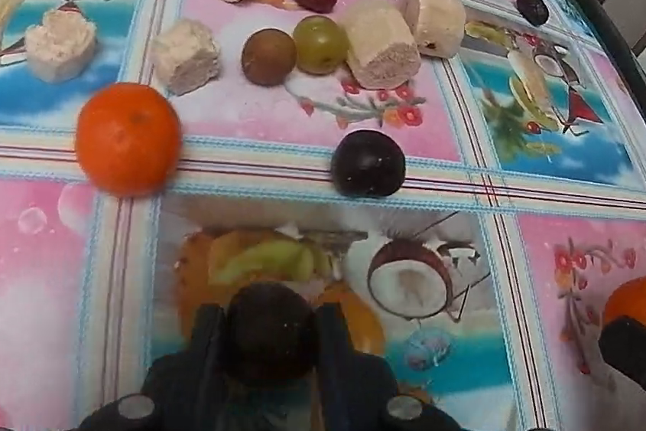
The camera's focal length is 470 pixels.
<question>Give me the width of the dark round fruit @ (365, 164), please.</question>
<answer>26 mm or so.</answer>
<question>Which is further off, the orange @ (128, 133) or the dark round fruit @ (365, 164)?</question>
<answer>The dark round fruit lies farther out.</answer>
